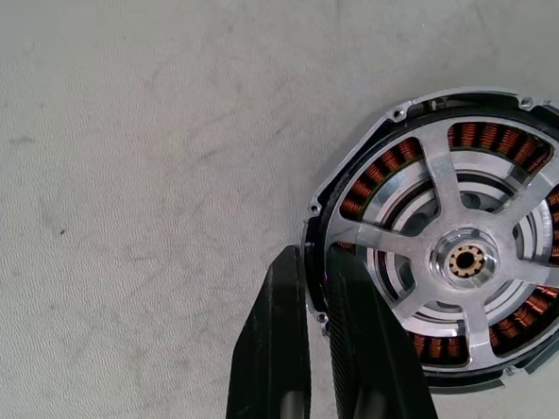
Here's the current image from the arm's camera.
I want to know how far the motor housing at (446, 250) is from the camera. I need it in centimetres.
10.1 centimetres
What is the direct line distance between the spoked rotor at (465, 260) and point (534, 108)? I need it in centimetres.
4.4 centimetres
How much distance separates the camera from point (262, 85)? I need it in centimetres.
13.3 centimetres
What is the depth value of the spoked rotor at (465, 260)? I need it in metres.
0.102 metres
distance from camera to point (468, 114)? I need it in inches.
3.8 inches
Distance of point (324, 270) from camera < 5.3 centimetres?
No
